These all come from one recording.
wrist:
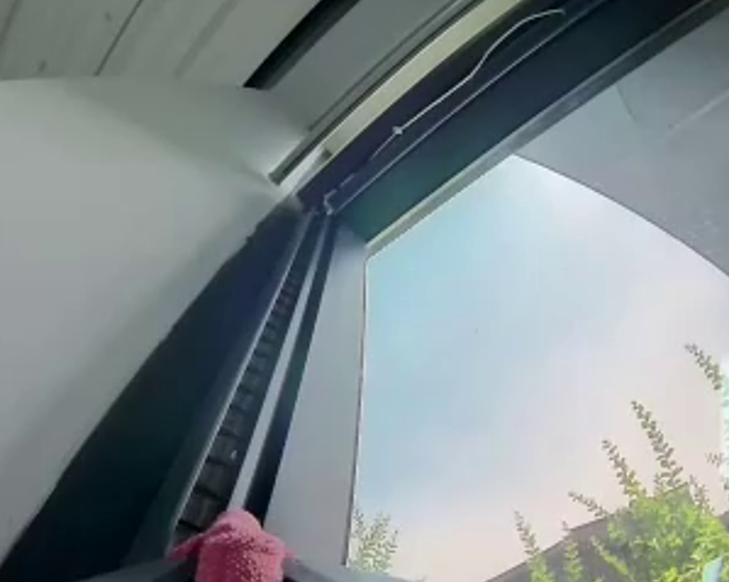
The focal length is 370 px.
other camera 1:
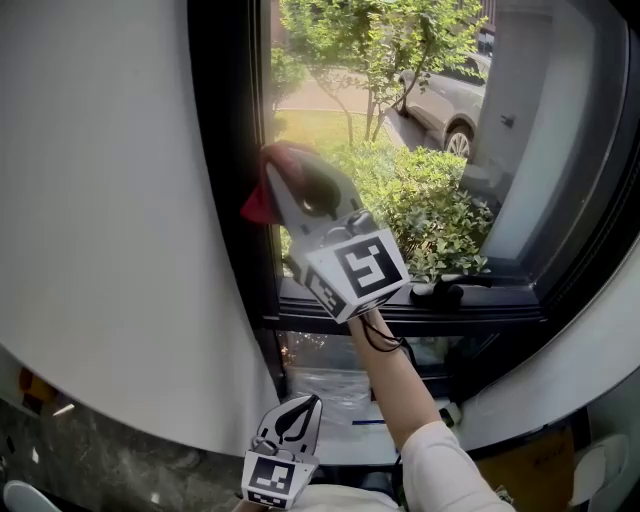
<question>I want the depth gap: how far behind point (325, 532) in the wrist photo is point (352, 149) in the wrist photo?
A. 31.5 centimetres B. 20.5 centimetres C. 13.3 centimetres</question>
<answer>A</answer>
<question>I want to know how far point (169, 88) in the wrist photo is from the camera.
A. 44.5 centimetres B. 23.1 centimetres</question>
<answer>A</answer>
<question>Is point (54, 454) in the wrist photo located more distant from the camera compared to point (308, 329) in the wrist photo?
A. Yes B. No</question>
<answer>B</answer>
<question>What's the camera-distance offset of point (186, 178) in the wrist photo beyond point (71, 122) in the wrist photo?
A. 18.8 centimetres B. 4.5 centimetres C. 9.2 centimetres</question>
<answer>C</answer>
